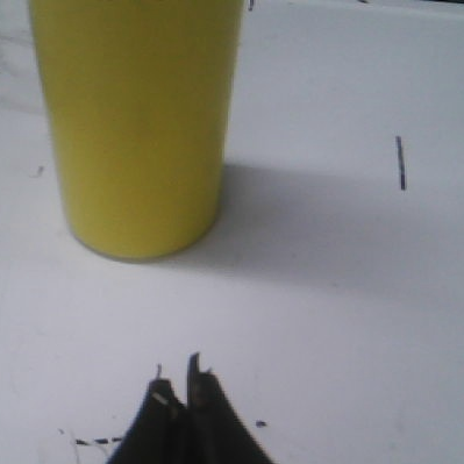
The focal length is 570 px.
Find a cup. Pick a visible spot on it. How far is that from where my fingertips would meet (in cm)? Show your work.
Where the fingertips would meet: at (189, 422), depth ≈ 11.7 cm
Cup: at (135, 72), depth ≈ 16.8 cm
Forward = object depth - fingertip depth = 16.8 - 11.7 = 5.1 cm
Right of the fingertips ≈ -1.4 cm
Down from the fingertips ≈ -8.8 cm
Straight-line distance = sqrt(forward^2 + right^2 + down^2) = sqrt(5.1^2 + (-1.4)^2 + (-8.8)^2) = 10.3 cm
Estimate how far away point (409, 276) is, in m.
0.215
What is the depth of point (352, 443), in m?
0.170
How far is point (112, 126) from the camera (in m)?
0.181
